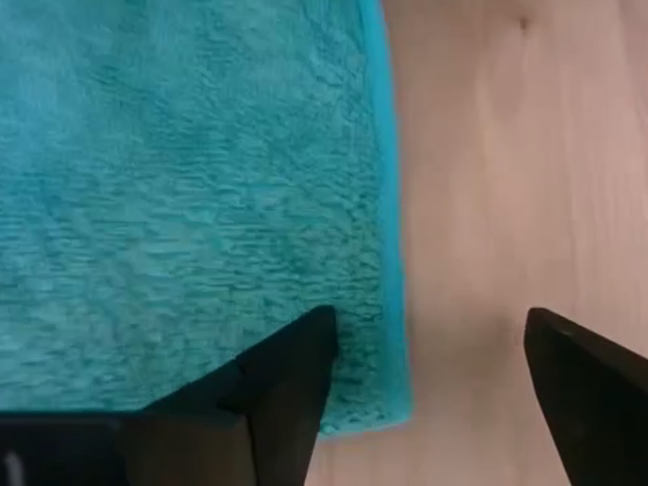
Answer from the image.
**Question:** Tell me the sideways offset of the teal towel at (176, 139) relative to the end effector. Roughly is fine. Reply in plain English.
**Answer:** The left-right offset of the teal towel at (176, 139) with respect to the end effector is 7 cm to the left.

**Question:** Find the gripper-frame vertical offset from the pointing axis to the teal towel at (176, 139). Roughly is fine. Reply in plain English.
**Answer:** The TCP, moving up or down in the end effector's frame to center on the teal towel at (176, 139), needs to go 4 cm up.

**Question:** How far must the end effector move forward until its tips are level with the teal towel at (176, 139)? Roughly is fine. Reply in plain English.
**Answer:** Moving straight along its axis, the tool tip reaches the level of the teal towel at (176, 139) after 2 cm.

